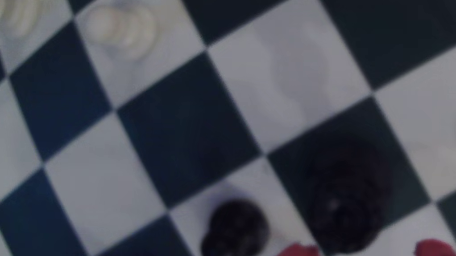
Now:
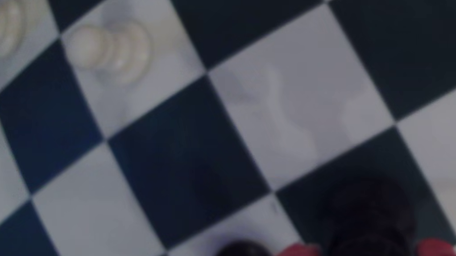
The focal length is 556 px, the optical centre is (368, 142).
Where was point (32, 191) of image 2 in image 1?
[44, 159]
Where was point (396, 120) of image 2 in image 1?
[373, 90]
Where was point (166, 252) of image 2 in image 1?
[167, 212]
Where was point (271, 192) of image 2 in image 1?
[263, 155]
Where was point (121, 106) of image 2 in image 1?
[129, 79]
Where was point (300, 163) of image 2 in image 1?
[288, 128]
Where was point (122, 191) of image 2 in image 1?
[128, 156]
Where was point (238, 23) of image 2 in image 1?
[234, 6]
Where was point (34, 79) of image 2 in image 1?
[48, 57]
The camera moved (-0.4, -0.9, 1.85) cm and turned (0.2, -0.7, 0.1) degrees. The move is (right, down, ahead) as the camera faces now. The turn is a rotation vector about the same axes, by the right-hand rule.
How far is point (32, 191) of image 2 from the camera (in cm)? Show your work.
Match in image 1: (44, 159)
Lens distortion: too large to triangulate
Depth by eye ≈ 14.6 cm
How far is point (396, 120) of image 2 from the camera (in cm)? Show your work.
Match in image 1: (373, 90)
Lens distortion: small
Without the rotation = (373, 90) rotated by (-0.2, 0.7, -0.1) degrees = (380, 92)
Parallax in y = 92 - 120 = -28 px
Pixels from centre = 92 - 142 = -50 px
Depth = (focal length × move down - pixels from centre × move ahead) / parallax = (556 × (-0.9) - (-50) × 1.85) / (-28) = (-500.4 - (-92.5)) / (-28) = -407.9 / (-28) = 14.6 cm
